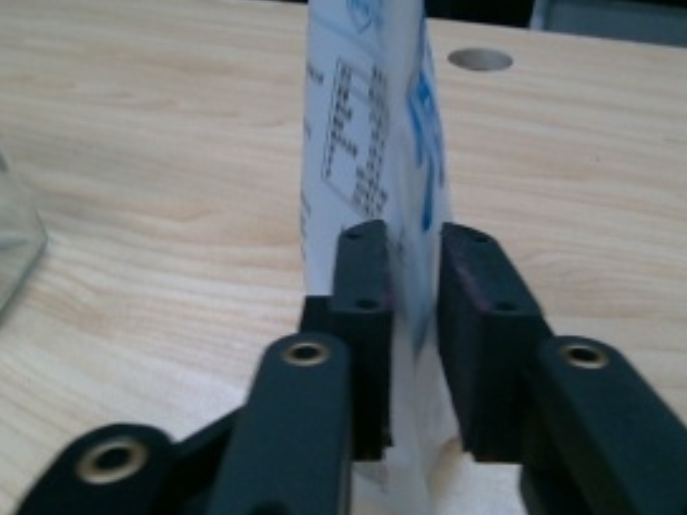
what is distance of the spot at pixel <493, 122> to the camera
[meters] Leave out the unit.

0.333

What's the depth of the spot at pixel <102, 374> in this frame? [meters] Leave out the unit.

0.195

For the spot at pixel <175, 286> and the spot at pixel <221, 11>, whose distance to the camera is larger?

spot at pixel <221, 11>

